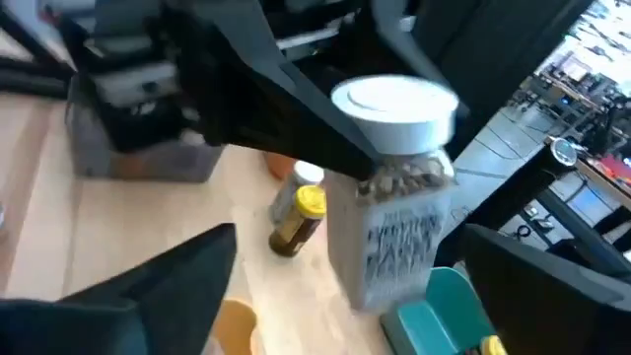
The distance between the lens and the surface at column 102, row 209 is 15.4 inches.
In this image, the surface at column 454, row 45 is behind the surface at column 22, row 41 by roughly 38.7 inches.
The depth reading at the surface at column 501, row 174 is 145.2 inches.
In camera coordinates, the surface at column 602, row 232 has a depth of 112.4 inches.
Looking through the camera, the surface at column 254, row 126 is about 5.2 inches away.
